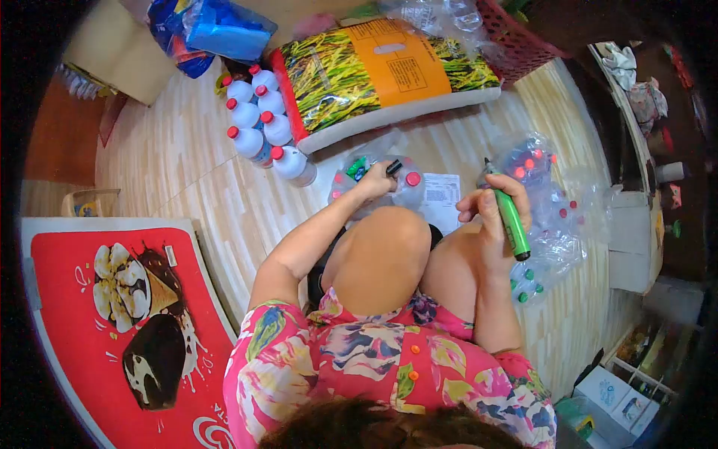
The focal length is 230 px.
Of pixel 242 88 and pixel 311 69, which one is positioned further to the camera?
pixel 242 88

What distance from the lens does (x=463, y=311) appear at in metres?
0.32

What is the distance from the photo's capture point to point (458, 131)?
72.8cm

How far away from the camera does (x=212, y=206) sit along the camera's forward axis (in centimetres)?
70.6

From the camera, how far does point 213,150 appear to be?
70.6cm

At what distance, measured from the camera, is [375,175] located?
455 mm

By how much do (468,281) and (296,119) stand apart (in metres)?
0.49

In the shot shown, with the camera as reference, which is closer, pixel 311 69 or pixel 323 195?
pixel 311 69

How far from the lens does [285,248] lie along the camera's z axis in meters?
0.35

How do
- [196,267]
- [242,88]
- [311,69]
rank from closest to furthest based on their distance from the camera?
[311,69] < [242,88] < [196,267]

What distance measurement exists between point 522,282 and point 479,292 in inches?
14.34

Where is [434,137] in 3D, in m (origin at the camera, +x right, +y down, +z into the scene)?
(0.214, -0.293, 0.730)

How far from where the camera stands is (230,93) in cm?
51.1

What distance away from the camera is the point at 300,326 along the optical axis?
251 mm

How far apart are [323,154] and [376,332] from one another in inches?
22.36

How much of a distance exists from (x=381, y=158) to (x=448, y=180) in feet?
0.80

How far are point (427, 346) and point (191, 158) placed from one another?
1034 mm

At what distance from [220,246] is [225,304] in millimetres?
221

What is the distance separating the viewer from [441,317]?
1.156ft

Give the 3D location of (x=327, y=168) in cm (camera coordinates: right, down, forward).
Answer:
(-14.1, -17.1, 70.3)

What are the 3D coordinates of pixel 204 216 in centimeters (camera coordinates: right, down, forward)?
(-63.6, -2.4, 70.5)

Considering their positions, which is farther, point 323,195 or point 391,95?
point 323,195

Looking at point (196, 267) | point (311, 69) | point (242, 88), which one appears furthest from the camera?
point (196, 267)
